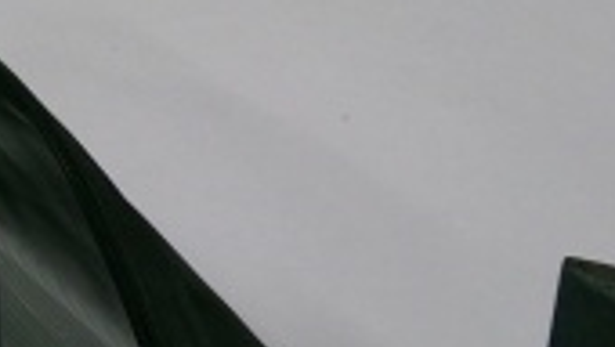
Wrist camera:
Operator: How far is it from the white tabletop at pixel (443, 63) over to pixel (302, 27)?
Robot: About 54 mm.
Operator: Between pixel (121, 27) and pixel (23, 19), how far is it?
Robot: About 40 mm.
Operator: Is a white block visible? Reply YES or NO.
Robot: NO.
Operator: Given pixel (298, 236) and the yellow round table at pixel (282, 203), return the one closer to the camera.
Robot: No yellow round table in this image.
